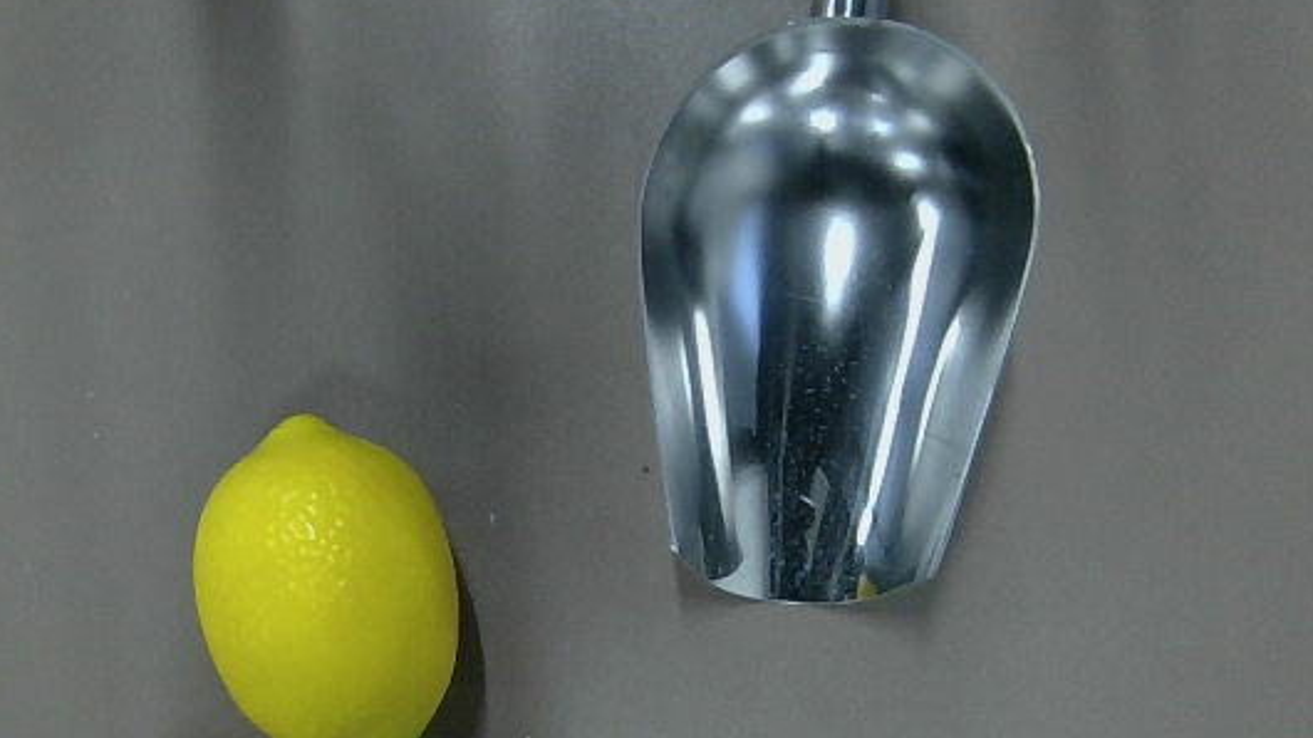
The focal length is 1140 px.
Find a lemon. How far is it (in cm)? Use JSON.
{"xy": [325, 563], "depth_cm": 27.1}
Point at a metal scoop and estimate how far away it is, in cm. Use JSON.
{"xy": [843, 191], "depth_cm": 28.1}
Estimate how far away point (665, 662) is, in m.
0.33
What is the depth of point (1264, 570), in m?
0.31
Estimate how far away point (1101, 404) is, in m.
0.32
